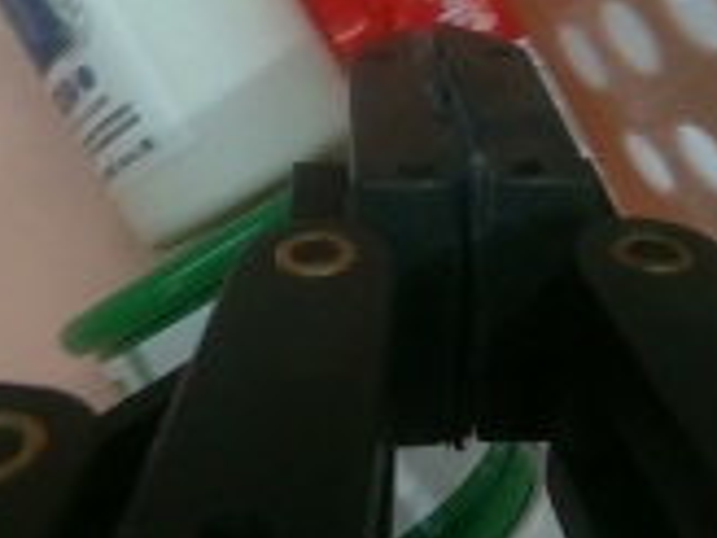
Input: Tell me the distance between the camera and the surface at column 37, row 89.
Output: 12.8 centimeters.
Input: Measure the surface at column 469, row 404 to the surface at column 37, row 89, straight line.
Output: 7.7 centimeters.
Input: The surface at column 128, row 194 is how far from the camera?
Output: 10.2 centimeters.
Input: Which of the surface at column 89, row 247 and the surface at column 688, row 41 is at the greater distance from the camera?
Output: The surface at column 89, row 247.
Input: Is the surface at column 469, row 404 less than 4 centimeters away from where the picture was taken?
Output: No.
Input: How long would a straight line from the surface at column 128, row 194 to the surface at column 255, row 94 be?
Output: 1.8 centimeters.
Input: What's the depth to the surface at column 255, row 94?
Output: 9.9 centimeters.
